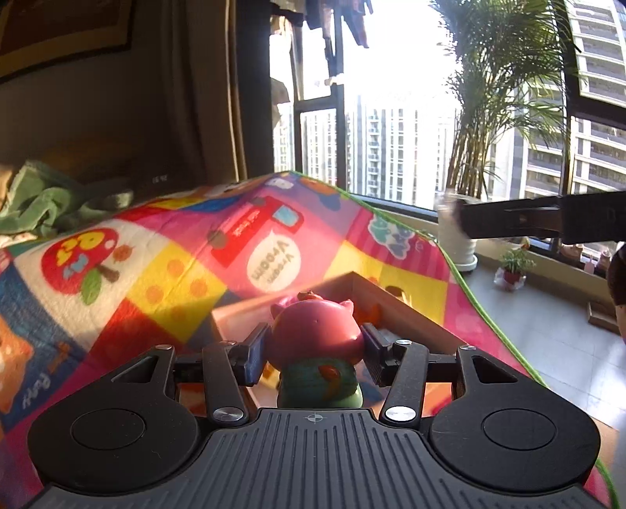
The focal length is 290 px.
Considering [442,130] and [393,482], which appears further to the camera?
[442,130]

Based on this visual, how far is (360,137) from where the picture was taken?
8.468 feet

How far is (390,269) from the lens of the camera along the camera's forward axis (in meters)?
0.494

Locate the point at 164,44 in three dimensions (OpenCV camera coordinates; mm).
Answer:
(-476, -679, 658)

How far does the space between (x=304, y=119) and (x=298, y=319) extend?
10.716 ft

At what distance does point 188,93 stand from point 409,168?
2.132 m

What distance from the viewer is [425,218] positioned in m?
2.219

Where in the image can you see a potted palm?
(457, 238)

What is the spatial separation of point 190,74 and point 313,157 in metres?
2.568

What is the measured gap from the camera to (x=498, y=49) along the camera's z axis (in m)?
1.100

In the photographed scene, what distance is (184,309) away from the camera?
0.347 meters

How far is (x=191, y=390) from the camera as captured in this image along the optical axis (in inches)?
10.68

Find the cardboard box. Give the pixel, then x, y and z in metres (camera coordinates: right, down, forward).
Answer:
[394, 299], at (0.095, 0.048, 0.334)

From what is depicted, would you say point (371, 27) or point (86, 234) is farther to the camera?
point (371, 27)

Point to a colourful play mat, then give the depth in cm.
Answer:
(175, 273), 34.9 cm

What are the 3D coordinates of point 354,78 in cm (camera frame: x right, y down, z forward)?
(37.4, -165.1, 232.4)

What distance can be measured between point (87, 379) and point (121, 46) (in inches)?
45.99

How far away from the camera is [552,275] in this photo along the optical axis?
1414 millimetres

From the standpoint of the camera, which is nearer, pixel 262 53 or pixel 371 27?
pixel 262 53

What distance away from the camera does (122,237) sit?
13.72 inches
